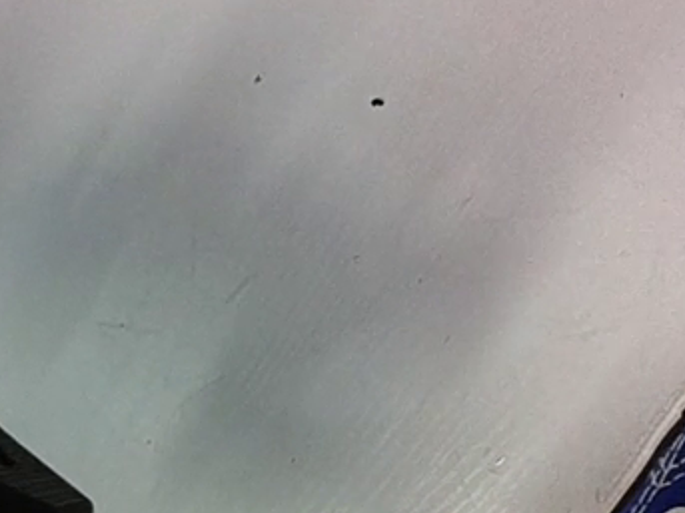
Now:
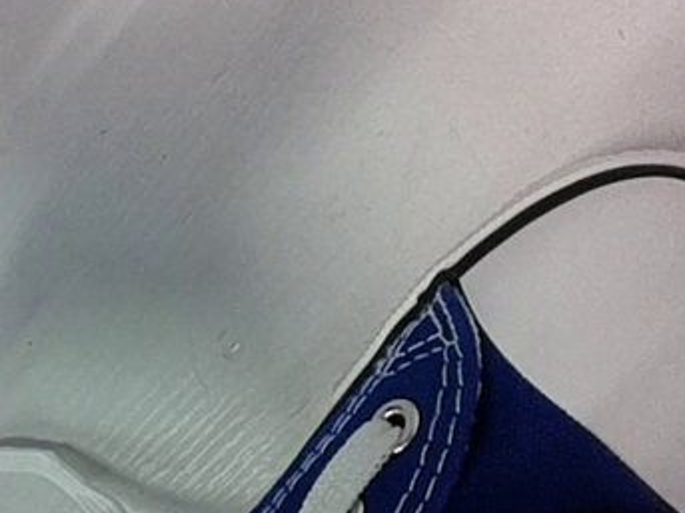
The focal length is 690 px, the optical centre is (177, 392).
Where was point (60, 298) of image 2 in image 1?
[324, 417]
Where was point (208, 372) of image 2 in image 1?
[475, 485]
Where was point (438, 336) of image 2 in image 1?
out of view
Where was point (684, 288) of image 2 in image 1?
out of view
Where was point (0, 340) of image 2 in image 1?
[261, 457]
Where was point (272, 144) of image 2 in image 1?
[523, 267]
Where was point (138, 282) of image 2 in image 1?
[403, 401]
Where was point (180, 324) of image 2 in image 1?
[446, 441]
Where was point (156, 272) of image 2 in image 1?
[420, 392]
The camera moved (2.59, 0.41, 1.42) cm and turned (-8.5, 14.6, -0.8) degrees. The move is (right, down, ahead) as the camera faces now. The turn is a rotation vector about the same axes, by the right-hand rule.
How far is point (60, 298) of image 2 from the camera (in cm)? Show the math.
In image 1: (324, 417)
Lens distortion: small
Without the rotation = (324, 417) rotated by (8.5, -14.6, 0.8) degrees = (146, 315)
Parallax in x = 146 - 60 = 86 px
Pixels from centre = 146 - 177 = -31 px
Depth = (focal length × move right - pixels from centre × move ahead) / parallax = (690 × 2.59 - (-31) × 1.42) / 86 = (1787.1 - (-44.02)) / 86 = 1831.12 / 86 = 21.3 cm
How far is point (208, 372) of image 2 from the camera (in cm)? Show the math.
In image 1: (475, 485)
Lens distortion: too large to triangulate
Estimated depth ≈ 17.7 cm
